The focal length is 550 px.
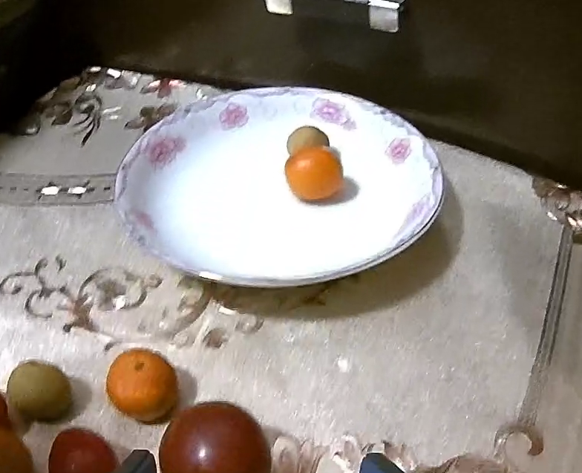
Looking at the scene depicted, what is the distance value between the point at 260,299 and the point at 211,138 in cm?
13.0

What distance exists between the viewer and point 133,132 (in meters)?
0.392

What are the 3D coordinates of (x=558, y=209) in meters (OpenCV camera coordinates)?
(0.166, -0.022, 0.316)

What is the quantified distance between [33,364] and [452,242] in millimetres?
224

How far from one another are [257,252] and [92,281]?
0.297 feet

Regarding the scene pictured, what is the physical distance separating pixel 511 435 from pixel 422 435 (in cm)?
4.0

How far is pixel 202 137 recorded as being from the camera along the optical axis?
0.351 meters

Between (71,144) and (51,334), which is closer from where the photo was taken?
(51,334)

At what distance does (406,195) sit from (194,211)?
119 mm

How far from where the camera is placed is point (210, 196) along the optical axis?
1.060 feet

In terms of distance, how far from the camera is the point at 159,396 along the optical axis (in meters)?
0.213

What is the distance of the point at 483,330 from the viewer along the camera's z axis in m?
0.254

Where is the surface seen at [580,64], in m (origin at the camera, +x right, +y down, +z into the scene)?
(0.172, -0.109, 0.288)

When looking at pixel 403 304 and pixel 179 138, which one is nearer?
pixel 403 304

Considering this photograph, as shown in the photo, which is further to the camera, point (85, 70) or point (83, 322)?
point (85, 70)

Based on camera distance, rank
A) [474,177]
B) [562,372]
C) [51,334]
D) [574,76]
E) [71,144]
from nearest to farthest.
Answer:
[562,372] < [51,334] < [574,76] < [474,177] < [71,144]

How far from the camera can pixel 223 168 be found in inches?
13.45

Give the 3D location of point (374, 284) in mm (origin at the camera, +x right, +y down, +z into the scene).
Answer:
(43, 24, 278)

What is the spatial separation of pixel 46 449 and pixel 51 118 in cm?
29.5

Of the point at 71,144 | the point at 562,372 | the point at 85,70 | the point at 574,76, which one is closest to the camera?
the point at 562,372

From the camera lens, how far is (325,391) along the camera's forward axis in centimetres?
23.2

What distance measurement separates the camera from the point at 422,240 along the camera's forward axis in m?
0.300

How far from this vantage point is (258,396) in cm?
23.0
